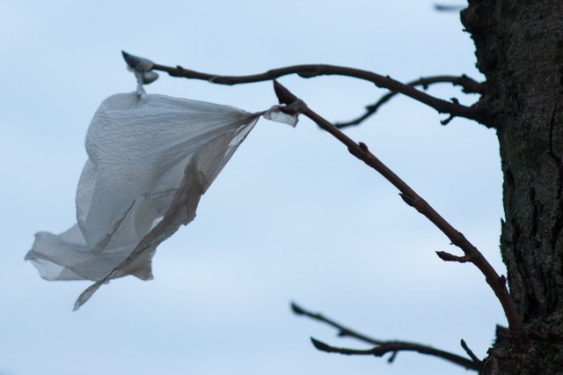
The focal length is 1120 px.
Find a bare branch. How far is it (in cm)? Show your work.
Position in the image: (337, 71)
Edge pixels: (155, 63), (479, 108)
Apparent span = √((479 − 155)² + (108 − 63)²) = 327 px
Actual span ≈ 32.2 cm
Depth = focal length × actual span / apparent span = 1120 × 32.2 / 327 = 110.3 cm
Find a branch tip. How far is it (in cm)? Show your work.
Position in the image: (453, 257)
Edge pixels: (436, 253), (471, 261)
Apparent span = √((471 − 436)² + (261 − 253)²) = 36 px
Actual span ≈ 2.6 cm
Depth = focal length × actual span / apparent span = 1120 × 2.6 / 36 = 80.9 cm
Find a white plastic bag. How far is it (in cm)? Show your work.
Position in the image: (139, 185)
Edge pixels: (57, 277), (210, 103)
Apparent span = √((210 − 57)² + (277 − 103)²) = 232 px
Actual span ≈ 20.4 cm
Depth = focal length × actual span / apparent span = 1120 × 20.4 / 232 = 98.5 cm
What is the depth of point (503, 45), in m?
1.033
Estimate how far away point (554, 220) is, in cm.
92.2
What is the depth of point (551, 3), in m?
0.996
